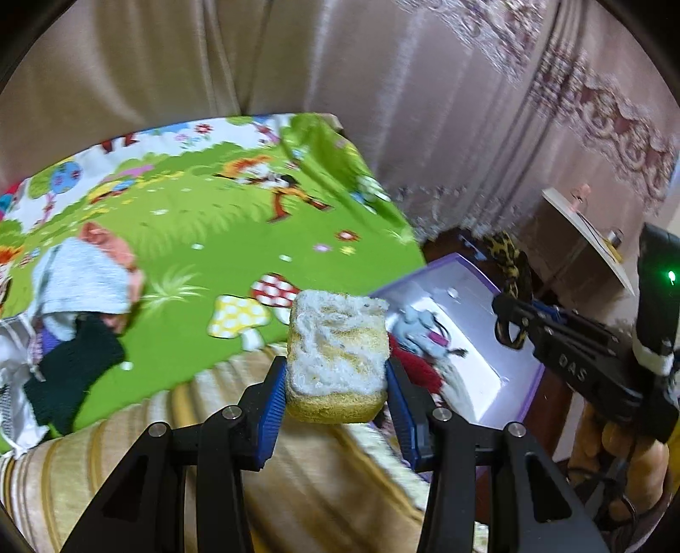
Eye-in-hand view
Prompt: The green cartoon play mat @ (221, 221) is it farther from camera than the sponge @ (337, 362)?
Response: yes

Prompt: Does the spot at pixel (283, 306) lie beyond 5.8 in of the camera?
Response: yes

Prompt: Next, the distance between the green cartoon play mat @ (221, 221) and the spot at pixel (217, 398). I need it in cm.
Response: Straight line: 27.8 cm.

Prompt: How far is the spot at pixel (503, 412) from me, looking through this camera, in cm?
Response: 30.2 cm.

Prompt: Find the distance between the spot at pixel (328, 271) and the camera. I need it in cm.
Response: Close to 33.2 cm.

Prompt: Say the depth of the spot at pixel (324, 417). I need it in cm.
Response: About 10.8 cm from the camera.

